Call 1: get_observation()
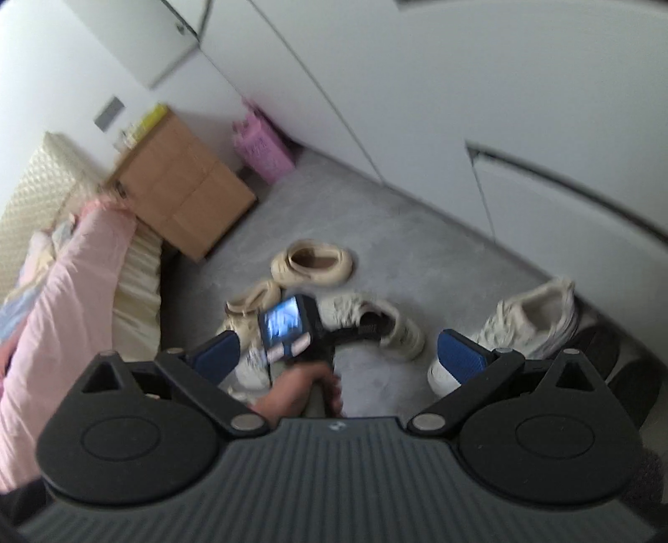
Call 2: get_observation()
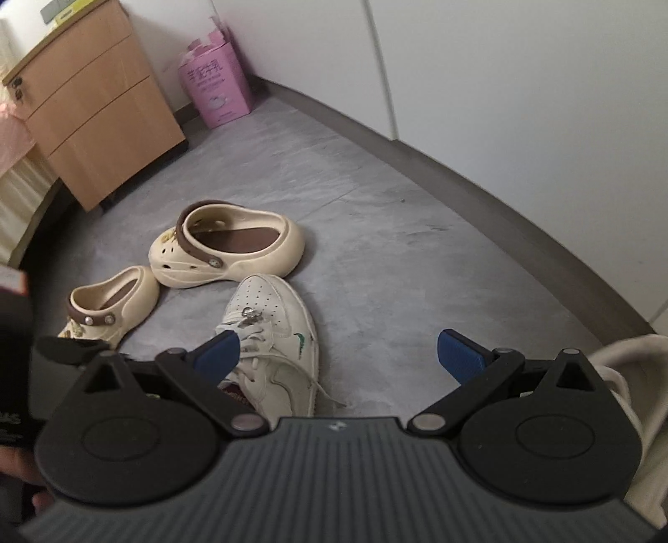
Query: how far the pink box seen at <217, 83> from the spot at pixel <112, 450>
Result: 101.5cm
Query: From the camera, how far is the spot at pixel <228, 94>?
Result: 81.2cm
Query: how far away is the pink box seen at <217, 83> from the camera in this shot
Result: 78.6cm
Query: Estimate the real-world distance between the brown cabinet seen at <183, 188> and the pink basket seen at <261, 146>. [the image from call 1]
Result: 36.9cm
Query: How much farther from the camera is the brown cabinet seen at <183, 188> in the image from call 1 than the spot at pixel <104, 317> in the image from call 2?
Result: 73.3cm
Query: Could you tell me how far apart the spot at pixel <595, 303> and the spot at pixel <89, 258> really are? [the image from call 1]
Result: 128.1cm
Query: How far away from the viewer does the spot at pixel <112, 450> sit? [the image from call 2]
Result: 4.0cm
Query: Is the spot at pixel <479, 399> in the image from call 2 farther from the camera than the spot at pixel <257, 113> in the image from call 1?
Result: no
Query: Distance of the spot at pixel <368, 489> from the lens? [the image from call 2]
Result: 4.0cm
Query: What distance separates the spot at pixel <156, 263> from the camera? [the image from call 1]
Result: 112.8cm
